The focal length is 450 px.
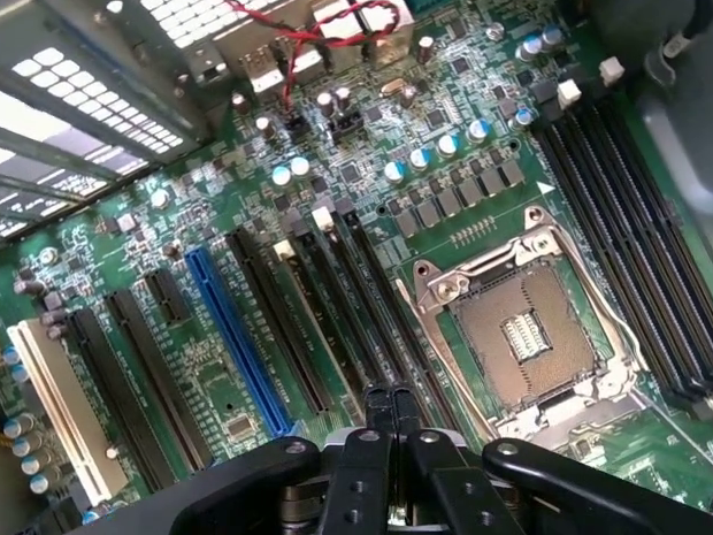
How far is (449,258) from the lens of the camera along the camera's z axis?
0.670ft

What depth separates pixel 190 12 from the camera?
15.2 cm

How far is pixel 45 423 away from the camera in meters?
0.20

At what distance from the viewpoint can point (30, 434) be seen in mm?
202

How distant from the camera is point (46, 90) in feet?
0.41

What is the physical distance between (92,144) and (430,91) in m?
0.14

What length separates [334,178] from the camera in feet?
0.68

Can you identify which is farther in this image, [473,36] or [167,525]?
[473,36]

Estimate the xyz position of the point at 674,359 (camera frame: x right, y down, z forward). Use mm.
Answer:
(141, 41, 198)

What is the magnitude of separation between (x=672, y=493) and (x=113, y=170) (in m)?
0.28

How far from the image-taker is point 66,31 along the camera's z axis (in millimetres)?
110

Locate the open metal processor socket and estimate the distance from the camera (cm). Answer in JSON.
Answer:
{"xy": [522, 338], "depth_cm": 20.3}

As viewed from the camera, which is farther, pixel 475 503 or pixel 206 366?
pixel 206 366

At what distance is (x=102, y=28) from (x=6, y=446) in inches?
7.46

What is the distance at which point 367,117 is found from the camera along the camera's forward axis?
20.6cm

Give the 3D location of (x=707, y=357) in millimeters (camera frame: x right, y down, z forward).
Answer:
(156, 40, 198)

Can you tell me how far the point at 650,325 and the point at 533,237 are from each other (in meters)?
0.07

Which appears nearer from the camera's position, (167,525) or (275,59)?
(167,525)
